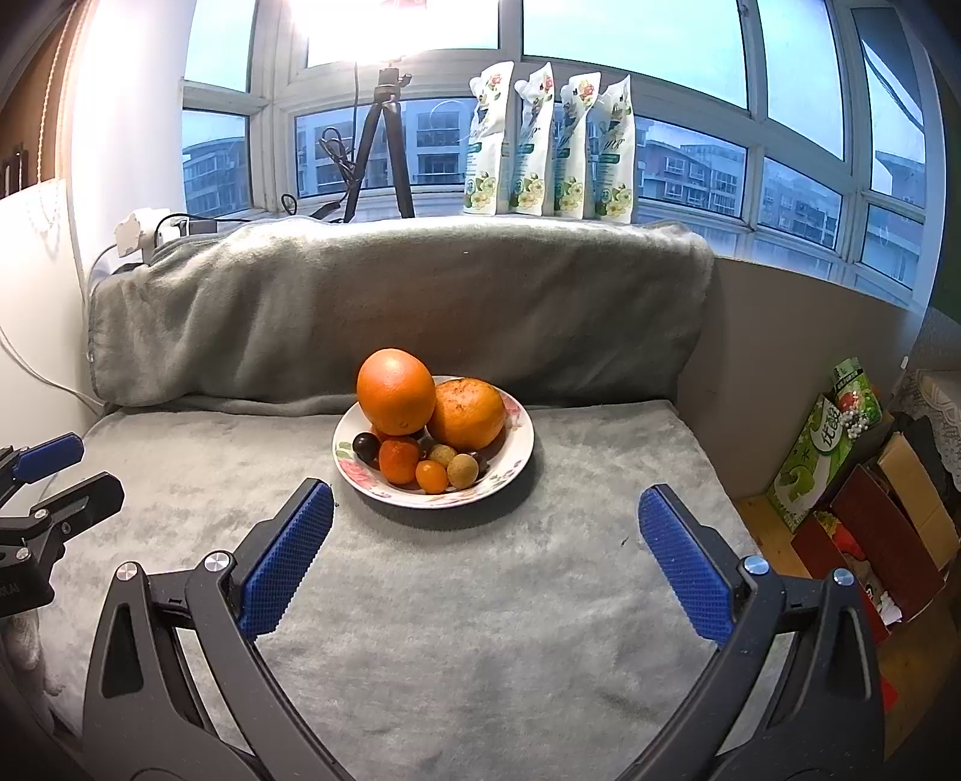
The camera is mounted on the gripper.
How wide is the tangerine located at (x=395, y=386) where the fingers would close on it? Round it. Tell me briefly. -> Probably around 6 centimeters.
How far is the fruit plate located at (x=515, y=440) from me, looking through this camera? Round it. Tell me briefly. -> Looks like 32 centimeters.
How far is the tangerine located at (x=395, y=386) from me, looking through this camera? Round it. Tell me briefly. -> About 28 centimeters.
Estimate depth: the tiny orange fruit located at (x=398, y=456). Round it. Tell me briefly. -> 28 centimeters from the camera.
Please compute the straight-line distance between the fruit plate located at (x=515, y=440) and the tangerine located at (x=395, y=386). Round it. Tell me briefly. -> Approximately 12 centimeters.
